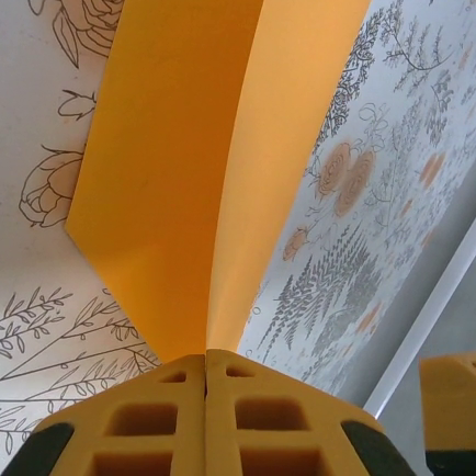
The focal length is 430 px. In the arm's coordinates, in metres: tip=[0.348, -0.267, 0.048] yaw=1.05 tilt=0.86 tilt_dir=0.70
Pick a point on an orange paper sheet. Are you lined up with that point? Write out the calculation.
Orange paper sheet: pixel (235, 40)
Spot straight below the gripper: (166, 341)
Offset right in the picture ≈ 0.025 m
Offset up in the picture ≈ 0.061 m
Picture right, in the arm's axes = (cos(yaw), sin(yaw)) = (cos(1.05), sin(1.05)) = (0.498, 0.867)
Picture up, in the arm's axes = (-sin(yaw), cos(yaw)) = (-0.867, 0.498)
Move = offset right × picture right + offset up × picture up = 0.025 × (0.498, 0.867) + 0.061 × (-0.867, 0.498) = (-0.040, 0.052) m
Goal = tip + move = (0.348, -0.267) + (-0.040, 0.052) = (0.308, -0.215) m
Distance to move = √((-0.040)² + 0.052²) = 0.066 m
Lined up (within 0.02 m)? 0.066 ≥ 0.02, so no
